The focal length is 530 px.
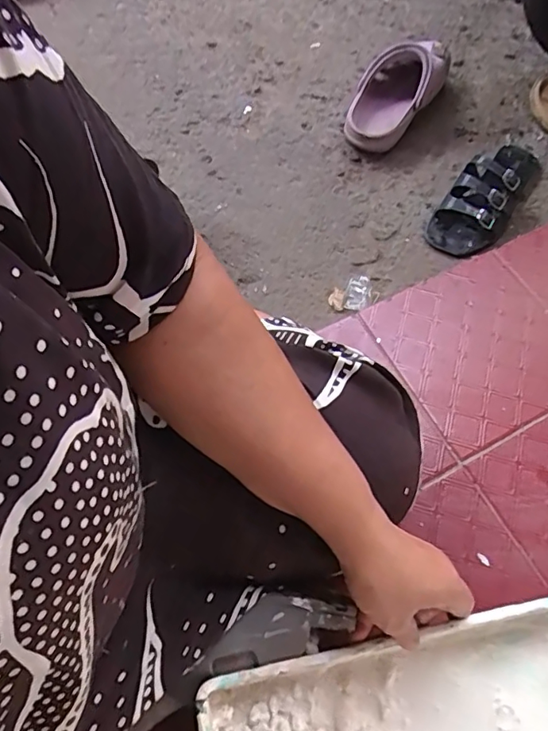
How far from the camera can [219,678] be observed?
379 millimetres

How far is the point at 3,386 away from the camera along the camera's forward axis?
17.8 centimetres

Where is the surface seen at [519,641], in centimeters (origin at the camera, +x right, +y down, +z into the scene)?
(20.4, 22.9, 43.8)

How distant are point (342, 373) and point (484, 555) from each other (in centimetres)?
23.2

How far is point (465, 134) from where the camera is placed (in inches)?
31.19

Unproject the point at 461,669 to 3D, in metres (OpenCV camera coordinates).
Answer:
(0.153, 0.248, 0.431)

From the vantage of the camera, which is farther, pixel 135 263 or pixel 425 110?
pixel 425 110

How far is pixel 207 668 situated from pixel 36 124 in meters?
0.359

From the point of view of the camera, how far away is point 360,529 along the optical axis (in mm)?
344

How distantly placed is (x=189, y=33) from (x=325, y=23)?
0.225 m

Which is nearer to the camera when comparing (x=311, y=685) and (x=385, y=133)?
(x=311, y=685)

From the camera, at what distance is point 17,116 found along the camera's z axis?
0.640 ft

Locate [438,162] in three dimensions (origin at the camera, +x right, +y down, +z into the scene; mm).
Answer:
(236, -290, 755)

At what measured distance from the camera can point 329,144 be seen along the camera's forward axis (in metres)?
0.757

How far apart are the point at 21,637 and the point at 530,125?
90.0 cm

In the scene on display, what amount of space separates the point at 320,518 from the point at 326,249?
42.2cm

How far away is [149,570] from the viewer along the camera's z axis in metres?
0.372

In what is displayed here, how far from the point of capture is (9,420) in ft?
0.593

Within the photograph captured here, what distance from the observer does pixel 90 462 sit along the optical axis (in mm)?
207

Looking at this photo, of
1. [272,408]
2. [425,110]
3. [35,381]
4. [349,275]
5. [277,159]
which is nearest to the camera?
[35,381]

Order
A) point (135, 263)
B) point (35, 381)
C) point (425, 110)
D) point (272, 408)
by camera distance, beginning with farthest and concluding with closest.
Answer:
point (425, 110), point (272, 408), point (135, 263), point (35, 381)

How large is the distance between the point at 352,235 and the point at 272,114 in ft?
0.754

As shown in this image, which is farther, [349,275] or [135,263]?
[349,275]
